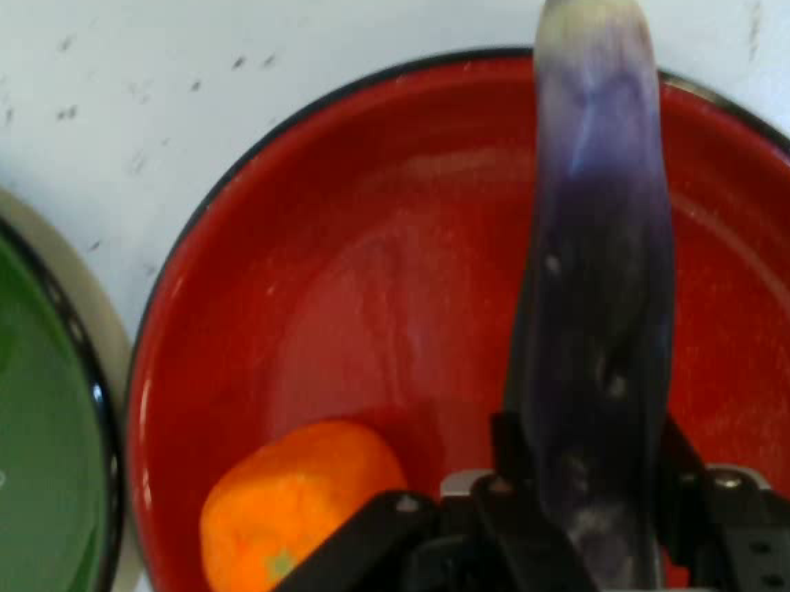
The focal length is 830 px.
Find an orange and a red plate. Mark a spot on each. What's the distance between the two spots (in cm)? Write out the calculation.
Orange: pixel (295, 510), depth ≈ 24.4 cm
Red plate: pixel (348, 273), depth ≈ 28.2 cm
Difference across the image ≈ 7.2 cm
Depth difference = 28.2 - 24.4 = 3.8 cm
Distance = √(difference across the image² + depth difference²) = √(7.2² + 3.8²) = 8.1 cm
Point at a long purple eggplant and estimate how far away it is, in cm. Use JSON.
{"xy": [595, 300], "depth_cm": 15.9}
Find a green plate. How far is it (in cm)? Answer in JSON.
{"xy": [30, 453], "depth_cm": 32.3}
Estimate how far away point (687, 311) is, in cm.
25.6
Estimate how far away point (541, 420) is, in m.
0.166
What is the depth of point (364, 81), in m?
0.247
